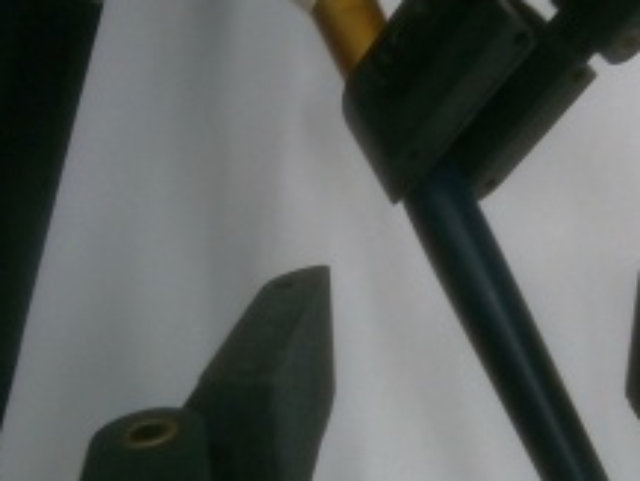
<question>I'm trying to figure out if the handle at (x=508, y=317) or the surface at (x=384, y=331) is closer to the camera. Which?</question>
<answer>the handle at (x=508, y=317)</answer>
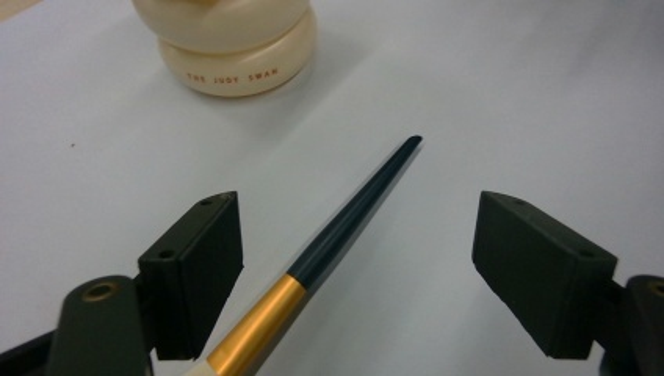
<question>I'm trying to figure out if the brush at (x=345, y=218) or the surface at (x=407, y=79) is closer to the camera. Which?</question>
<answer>the brush at (x=345, y=218)</answer>
